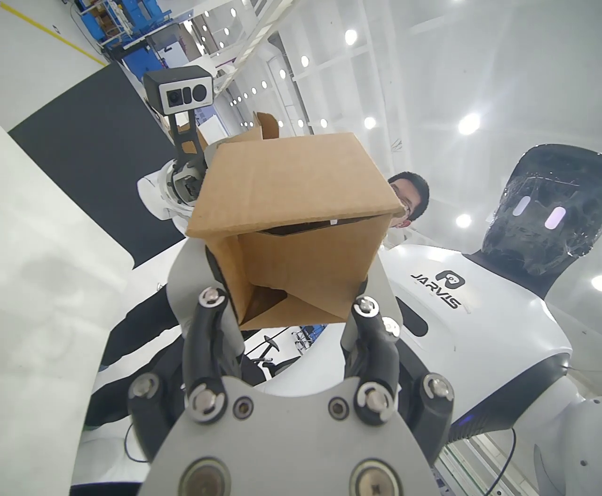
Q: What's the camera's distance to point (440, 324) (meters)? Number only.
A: 0.275
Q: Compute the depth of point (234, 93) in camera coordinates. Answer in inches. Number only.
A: 260.8
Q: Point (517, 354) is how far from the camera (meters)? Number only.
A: 0.236
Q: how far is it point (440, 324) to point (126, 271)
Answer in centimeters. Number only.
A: 67.8
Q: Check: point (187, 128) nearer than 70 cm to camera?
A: Yes
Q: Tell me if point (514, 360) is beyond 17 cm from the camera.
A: Yes
